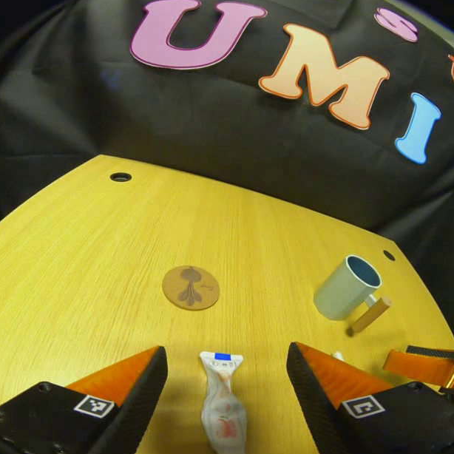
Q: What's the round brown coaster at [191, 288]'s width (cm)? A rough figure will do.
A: 8 centimetres.
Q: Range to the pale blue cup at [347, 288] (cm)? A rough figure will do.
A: 31 centimetres.
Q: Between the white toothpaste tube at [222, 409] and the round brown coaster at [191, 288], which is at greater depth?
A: The round brown coaster.
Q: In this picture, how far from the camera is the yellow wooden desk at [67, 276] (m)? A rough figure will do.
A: 0.27 metres.
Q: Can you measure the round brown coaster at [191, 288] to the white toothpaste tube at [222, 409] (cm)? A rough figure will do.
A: 19 centimetres.
